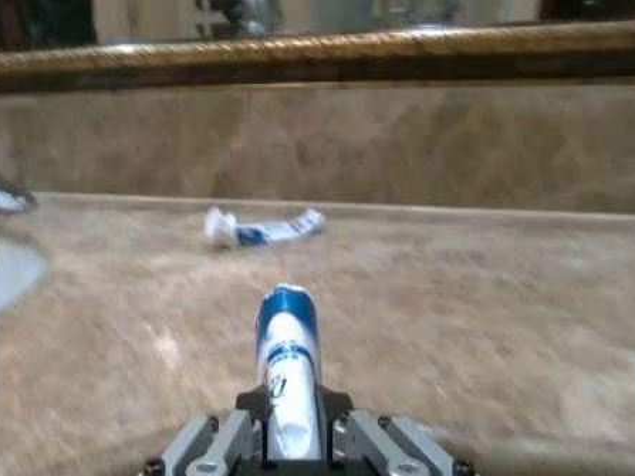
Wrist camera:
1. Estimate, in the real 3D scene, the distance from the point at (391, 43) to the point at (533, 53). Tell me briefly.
The distance separating the point at (391, 43) and the point at (533, 53) is roughly 16.9 centimeters.
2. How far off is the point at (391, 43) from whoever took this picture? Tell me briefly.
The distance between the lens and the point at (391, 43) is 61.1 centimeters.
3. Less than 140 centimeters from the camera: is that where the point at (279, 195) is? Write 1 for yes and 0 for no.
1
